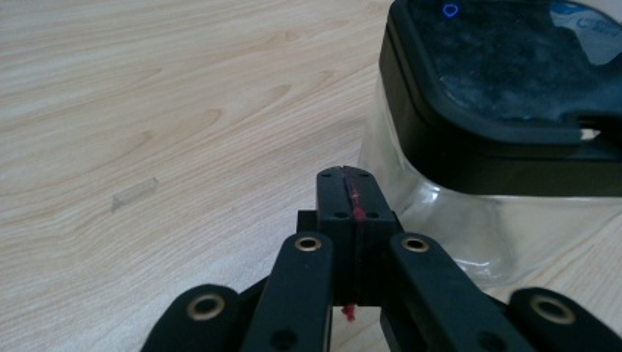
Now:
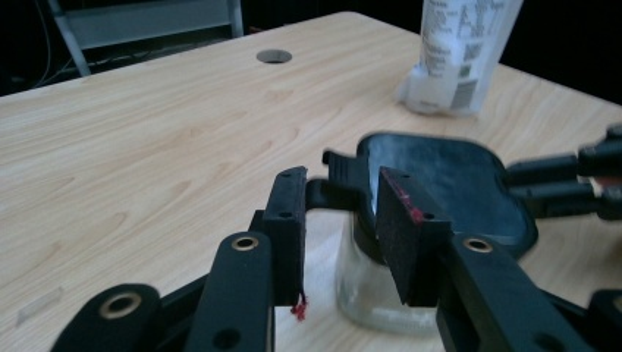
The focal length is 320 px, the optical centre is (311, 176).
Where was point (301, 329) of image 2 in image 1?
hidden
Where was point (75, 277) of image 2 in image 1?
[169, 170]
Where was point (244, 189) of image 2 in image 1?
[354, 101]
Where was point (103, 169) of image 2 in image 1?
[192, 63]
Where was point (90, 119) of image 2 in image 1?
[174, 13]
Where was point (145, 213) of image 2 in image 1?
[242, 113]
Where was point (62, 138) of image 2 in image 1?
[146, 29]
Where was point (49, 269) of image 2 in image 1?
[141, 157]
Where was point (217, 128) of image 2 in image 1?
[316, 34]
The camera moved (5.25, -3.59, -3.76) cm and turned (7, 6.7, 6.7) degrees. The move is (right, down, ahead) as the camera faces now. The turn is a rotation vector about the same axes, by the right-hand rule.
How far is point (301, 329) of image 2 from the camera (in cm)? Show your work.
Same point in image 1: hidden, so can't triangulate
Depth by eye ~ 17.9 cm
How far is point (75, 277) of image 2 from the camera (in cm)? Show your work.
Same point in image 1: (169, 170)
Lens distortion: small
With the camera's turn undone = (169, 170) rotated by (-7, -6.7, -6.7) degrees = (123, 230)
Shift in x = 123 - 75 = 48 px
Pixels from centre = 123 - 311 = -188 px
Depth = (focal length * move right - pixels from centre * move ahead) / shift = (320 * 5.25 - (-188) * (-3.76)) / 48 = (1680 - 706.88) / 48 = 973.12 / 48 = 20.3 cm
